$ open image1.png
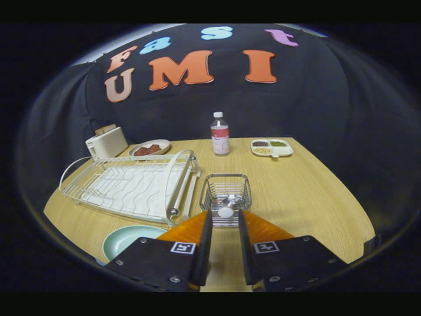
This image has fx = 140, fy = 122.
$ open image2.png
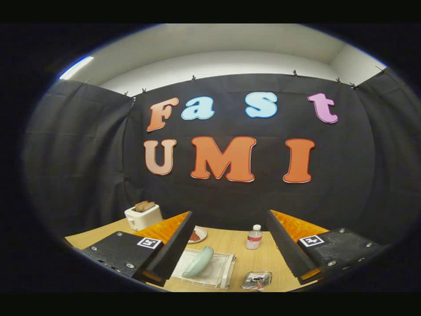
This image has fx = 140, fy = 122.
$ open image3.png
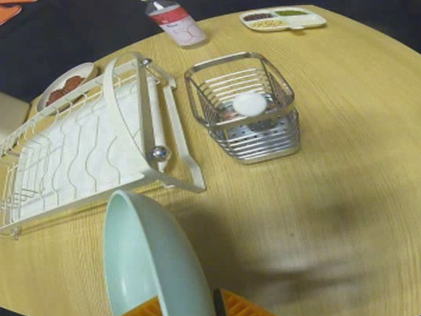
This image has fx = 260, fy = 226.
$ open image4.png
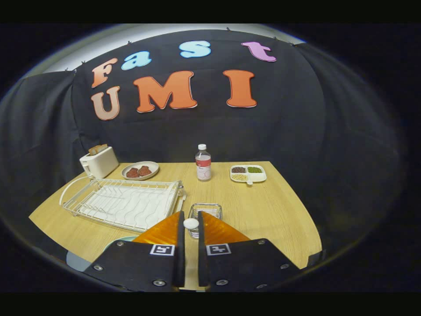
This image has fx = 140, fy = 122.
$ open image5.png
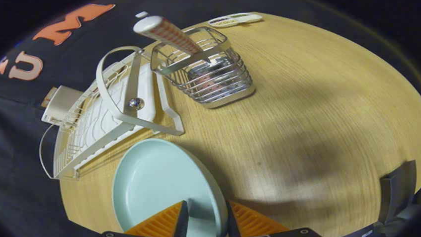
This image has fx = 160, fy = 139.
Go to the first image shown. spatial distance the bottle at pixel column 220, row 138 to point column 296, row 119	0.43 m
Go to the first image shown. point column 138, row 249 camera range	0.06 m
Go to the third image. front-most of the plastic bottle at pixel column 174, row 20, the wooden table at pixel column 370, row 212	the wooden table
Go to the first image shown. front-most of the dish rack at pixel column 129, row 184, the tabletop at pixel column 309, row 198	the tabletop
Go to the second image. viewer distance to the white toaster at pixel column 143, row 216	0.60 m
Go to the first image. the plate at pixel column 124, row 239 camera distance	0.21 m
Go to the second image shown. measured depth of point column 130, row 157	0.98 m
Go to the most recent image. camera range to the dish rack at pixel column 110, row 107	0.13 m
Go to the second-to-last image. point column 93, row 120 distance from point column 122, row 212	0.80 m
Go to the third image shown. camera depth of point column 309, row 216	0.24 m
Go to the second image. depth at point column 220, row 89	0.75 m
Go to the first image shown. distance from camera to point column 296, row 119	0.60 m
